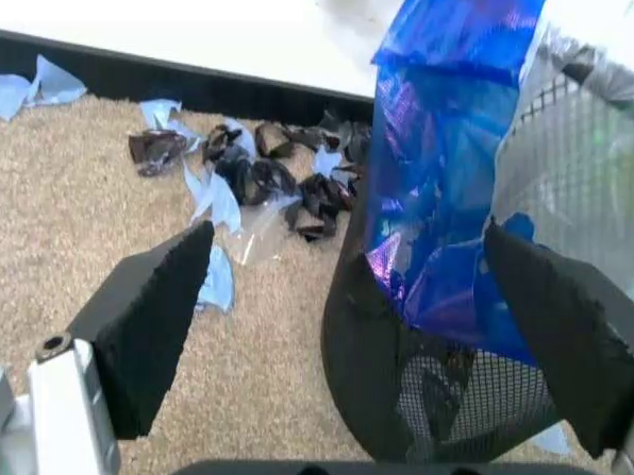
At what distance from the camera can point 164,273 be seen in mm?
93

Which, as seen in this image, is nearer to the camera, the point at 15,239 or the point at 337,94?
the point at 15,239

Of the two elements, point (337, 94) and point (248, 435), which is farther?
point (337, 94)

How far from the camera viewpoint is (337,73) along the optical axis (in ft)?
1.541

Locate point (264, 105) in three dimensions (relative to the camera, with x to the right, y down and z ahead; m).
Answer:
(-0.070, -0.133, 0.464)

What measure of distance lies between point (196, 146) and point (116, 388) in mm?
372

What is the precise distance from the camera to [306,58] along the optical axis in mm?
448

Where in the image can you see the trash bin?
[427, 402]

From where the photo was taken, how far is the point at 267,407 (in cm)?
30.1

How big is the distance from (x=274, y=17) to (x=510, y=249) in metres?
0.372

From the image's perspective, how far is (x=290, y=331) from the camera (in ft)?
1.121

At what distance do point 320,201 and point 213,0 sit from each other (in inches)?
8.24

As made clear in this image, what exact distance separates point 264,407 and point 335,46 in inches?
13.32

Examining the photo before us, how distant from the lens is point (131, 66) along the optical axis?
0.395 meters

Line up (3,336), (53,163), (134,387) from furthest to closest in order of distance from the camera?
(53,163) > (3,336) > (134,387)

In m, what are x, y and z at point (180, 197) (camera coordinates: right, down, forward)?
(-0.151, -0.034, 0.383)

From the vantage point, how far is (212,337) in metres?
0.315

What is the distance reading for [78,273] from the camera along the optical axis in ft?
1.005
